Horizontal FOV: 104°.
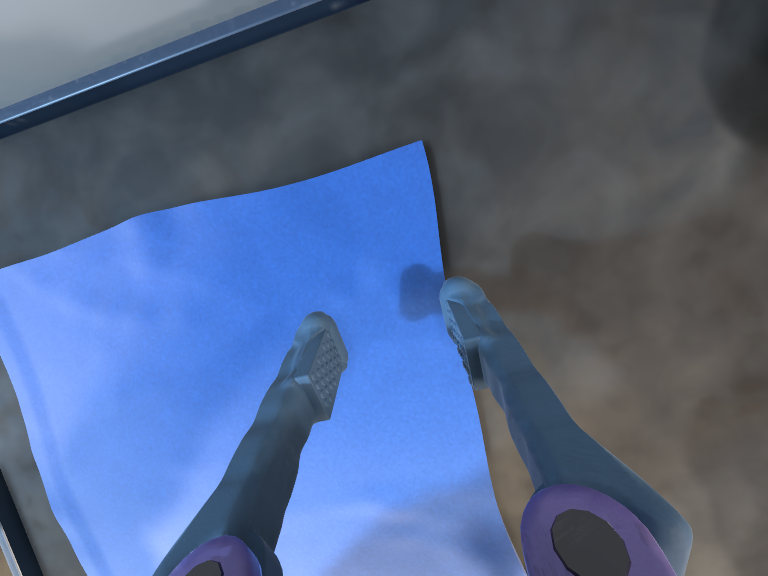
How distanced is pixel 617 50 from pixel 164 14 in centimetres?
27.2

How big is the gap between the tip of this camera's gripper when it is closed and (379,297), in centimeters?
4.9

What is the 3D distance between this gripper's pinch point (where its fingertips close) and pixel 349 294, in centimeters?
5.6

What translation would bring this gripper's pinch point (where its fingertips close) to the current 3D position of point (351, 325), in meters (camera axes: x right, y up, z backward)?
(-0.023, -0.007, -0.052)

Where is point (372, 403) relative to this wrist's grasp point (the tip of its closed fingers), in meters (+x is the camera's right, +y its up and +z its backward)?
(-0.011, -0.057, -0.057)

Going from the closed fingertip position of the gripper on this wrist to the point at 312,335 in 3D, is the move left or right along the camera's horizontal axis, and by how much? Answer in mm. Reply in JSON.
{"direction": "left", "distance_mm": 32}

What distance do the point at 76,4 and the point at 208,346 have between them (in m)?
0.22

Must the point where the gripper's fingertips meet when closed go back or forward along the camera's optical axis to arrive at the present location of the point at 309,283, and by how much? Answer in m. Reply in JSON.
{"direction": "forward", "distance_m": 0.051}

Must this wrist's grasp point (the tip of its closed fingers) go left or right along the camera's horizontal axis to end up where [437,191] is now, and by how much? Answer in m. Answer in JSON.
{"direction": "right", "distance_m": 0.028}

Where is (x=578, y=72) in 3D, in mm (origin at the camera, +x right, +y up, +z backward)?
(102, 113, -159)

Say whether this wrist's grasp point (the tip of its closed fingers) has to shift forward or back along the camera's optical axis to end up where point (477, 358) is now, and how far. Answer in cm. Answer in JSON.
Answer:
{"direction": "back", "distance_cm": 3.9}

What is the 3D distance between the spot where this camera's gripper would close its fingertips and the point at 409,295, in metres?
0.05

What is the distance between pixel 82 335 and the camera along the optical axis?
0.21 metres

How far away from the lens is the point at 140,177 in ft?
0.63

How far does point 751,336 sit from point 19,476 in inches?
19.87

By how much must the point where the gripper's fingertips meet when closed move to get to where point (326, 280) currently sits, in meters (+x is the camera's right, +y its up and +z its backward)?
(-0.038, 0.021, -0.050)

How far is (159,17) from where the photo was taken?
0.649ft

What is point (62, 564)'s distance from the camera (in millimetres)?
242

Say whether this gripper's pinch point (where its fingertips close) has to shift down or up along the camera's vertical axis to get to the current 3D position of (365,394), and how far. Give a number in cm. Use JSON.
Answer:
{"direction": "down", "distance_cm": 5.1}

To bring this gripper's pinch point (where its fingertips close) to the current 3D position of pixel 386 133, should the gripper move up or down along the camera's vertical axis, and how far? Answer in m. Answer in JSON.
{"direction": "up", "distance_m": 0.105}
